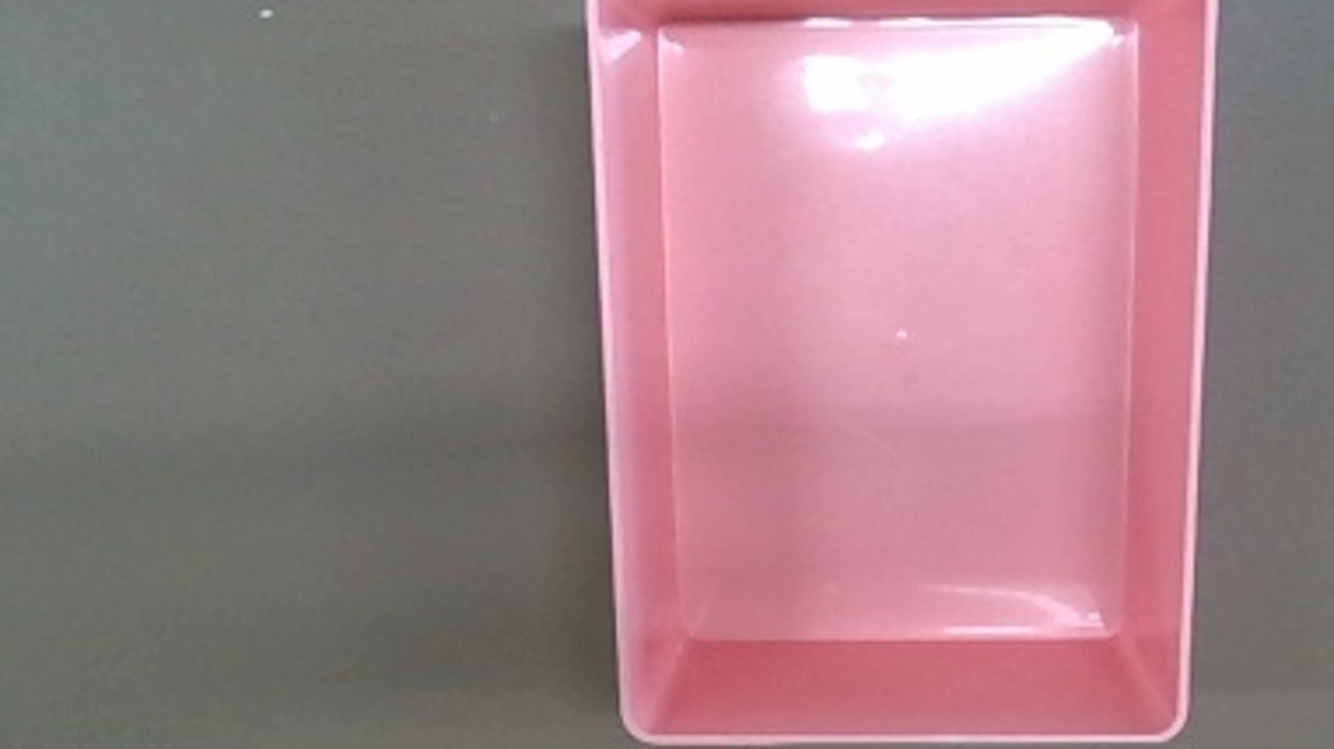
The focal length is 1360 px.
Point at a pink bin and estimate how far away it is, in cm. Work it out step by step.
Location: (908, 180)
Endpoints: (607, 348), (1199, 348)
Size in pixels = 1199 - 607 = 592 px
Actual size: about 24.6 cm
Depth = focal length * actual size / size in pixels = 1360 * 24.6 / 592 = 56.5 cm
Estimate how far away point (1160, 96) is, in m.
0.581
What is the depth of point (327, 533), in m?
0.670
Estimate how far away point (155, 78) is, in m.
0.625
